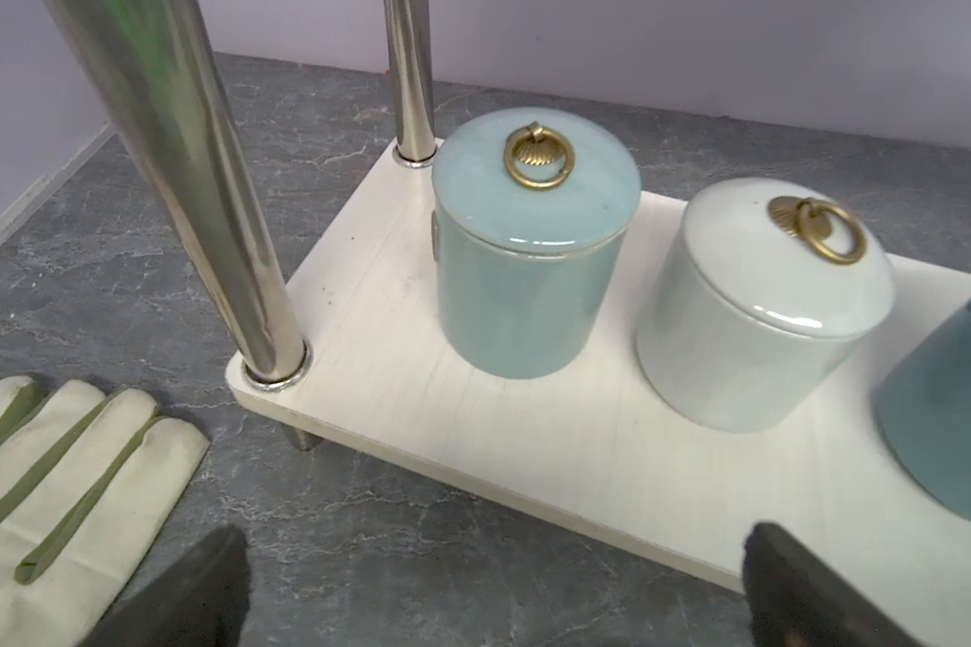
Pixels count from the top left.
What's the actual width across the white canister near (x=775, y=282), in cm?

9.7cm

need width of the blue-grey canister near (x=535, y=175)
[cm]

7.1cm

Distance from the white canister near (x=775, y=282) to the blue-grey canister near (x=535, y=175), in cm?

8.8cm

Actual length of the blue-grey canister near (x=535, y=175), please. [cm]

11.0cm

